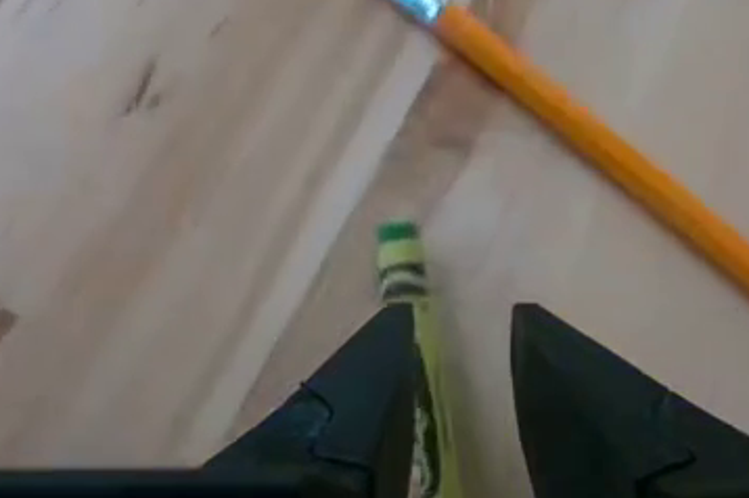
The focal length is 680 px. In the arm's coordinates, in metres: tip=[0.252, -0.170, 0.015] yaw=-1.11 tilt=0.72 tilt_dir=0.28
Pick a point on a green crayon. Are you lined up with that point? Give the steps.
Green crayon: at (404, 264)
Where the gripper would land if it went straight down: (443, 362)
Error right in the image ≈ -0.009 m
Error up in the image ≈ 0.019 m
Image right, in the arm's axes = (cos(yaw), sin(yaw)) = (cos(-1.11), sin(-1.11)) = (0.445, -0.896)
Image up, in the arm's axes = (-sin(yaw), cos(yaw)) = (0.896, 0.445)
Move = error right × image right + error up × image up = -0.009 × (0.445, -0.896) + 0.019 × (0.896, 0.445) = (0.013, 0.017) m
Target = tip + move = (0.252, -0.170) + (0.013, 0.017) = (0.265, -0.153) m
Distance to move = √(0.013² + 0.017²) = 0.021 m
Lined up (within 0.02 m)? 0.021 ≥ 0.02, so no
